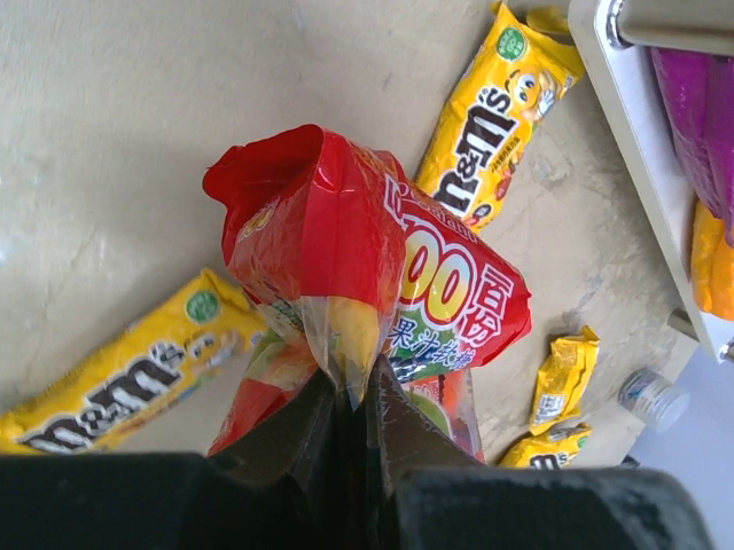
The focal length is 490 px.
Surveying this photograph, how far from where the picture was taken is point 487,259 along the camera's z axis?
0.554ft

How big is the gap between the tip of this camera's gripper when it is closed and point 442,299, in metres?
0.03

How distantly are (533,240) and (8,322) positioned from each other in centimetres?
31.7

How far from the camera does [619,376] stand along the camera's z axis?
0.57 metres

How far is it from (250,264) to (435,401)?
0.236ft

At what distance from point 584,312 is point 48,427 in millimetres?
417

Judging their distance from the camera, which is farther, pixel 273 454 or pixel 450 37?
pixel 450 37

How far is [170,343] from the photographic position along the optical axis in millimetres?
222

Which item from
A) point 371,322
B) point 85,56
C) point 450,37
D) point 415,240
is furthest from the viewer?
point 450,37

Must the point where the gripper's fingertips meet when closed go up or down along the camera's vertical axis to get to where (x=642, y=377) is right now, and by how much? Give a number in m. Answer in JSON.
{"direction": "down", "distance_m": 0.098}

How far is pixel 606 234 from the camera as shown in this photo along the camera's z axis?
0.41m

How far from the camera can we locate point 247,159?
0.15 metres

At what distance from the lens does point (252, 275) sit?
14.3 cm

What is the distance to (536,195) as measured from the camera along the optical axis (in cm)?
34.0

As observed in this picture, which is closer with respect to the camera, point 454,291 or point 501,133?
point 454,291

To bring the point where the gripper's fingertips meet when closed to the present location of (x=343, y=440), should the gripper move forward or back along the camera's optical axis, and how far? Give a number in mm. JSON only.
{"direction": "back", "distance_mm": 57}

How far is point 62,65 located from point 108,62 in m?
0.01

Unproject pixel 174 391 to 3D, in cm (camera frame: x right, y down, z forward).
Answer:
(-9.2, 5.6, 23.8)

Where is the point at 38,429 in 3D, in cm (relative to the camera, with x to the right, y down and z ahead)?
(-13.9, 6.5, 21.1)

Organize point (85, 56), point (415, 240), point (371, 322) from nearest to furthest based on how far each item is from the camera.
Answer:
point (371, 322), point (415, 240), point (85, 56)

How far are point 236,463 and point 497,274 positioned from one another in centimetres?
12.1

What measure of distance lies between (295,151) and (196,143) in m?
0.09

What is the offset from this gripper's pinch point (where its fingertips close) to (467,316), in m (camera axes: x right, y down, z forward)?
(0.035, -0.013, 0.010)

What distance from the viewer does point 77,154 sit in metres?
0.19

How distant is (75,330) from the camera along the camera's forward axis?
0.738ft

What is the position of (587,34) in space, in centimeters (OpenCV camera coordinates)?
(9.8, -10.7, 21.5)

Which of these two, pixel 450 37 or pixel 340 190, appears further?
pixel 450 37
